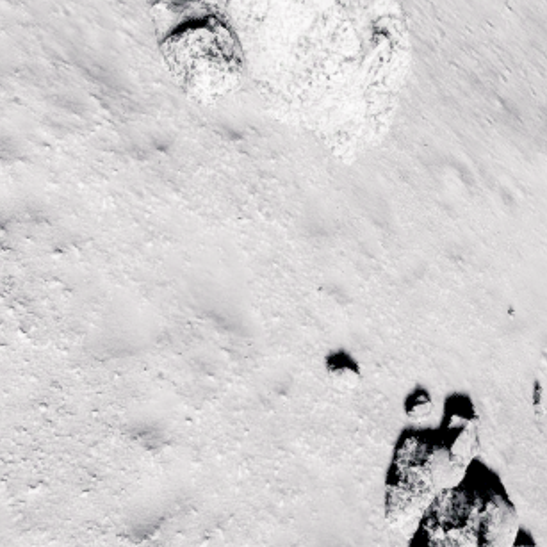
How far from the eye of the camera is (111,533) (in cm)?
678

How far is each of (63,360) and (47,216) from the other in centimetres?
187

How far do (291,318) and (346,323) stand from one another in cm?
123

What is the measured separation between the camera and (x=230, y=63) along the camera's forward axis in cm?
918

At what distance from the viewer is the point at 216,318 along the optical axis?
848 centimetres

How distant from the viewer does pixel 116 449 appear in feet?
23.2

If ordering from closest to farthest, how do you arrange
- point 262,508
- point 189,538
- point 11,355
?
1. point 11,355
2. point 189,538
3. point 262,508

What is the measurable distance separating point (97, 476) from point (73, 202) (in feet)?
11.5

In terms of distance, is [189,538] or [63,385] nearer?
[63,385]

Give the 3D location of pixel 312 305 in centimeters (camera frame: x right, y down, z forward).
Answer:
(65, 53, 969)

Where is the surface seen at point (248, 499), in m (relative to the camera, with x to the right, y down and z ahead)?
(-0.36, 3.14, 8.02)

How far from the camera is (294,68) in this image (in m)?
9.67

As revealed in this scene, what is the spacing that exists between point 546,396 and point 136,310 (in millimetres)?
9974

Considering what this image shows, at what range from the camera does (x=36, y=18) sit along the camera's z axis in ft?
26.4

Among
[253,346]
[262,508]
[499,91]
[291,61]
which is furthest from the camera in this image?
[499,91]

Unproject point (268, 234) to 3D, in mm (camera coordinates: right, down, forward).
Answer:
(-105, -665, 9479)

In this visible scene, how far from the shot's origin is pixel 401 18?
32.8 feet

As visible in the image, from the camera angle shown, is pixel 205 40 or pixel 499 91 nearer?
pixel 205 40

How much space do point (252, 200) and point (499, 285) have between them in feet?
22.4

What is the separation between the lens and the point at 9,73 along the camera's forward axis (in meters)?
7.58

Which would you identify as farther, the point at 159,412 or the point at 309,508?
the point at 309,508

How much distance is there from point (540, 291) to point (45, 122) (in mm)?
11875

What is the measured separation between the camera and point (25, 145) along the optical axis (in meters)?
7.42
